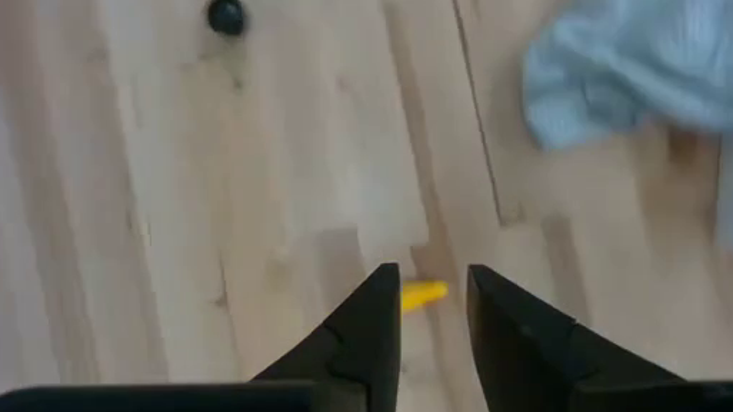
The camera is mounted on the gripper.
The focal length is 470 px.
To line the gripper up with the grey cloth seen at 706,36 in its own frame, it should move 16.1 cm to the right and 5.3 cm up.
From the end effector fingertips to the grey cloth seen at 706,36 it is 24.8 cm.
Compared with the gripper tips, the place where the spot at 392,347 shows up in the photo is lower.
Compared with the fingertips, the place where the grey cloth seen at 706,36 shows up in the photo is higher.
